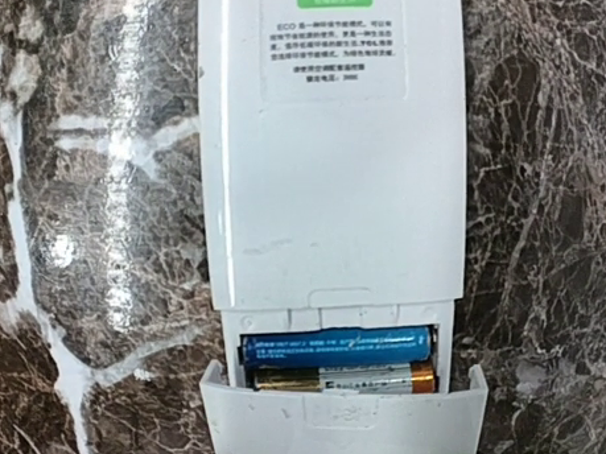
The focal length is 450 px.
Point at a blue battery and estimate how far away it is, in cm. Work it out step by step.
Pixel: (334, 346)
Edges: (242, 351), (430, 343)
Size in the image = √((430 - 242)² + (351 - 343)²) = 188 px
Physical size ≈ 4.2 cm
Depth = focal length × physical size / size in the image = 450 × 4.2 / 188 = 10.1 cm
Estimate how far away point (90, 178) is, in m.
0.10
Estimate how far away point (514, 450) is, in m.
0.13
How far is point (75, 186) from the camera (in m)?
0.10
